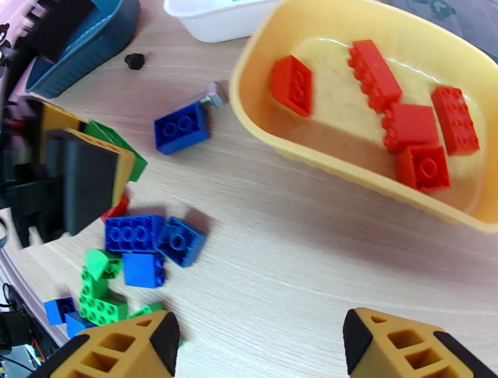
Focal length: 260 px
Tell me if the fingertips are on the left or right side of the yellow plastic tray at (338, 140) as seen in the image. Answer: left
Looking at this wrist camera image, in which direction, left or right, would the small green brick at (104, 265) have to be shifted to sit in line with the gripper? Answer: right
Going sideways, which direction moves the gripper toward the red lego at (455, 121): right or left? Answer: right
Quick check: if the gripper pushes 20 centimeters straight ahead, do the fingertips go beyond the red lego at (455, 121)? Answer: yes
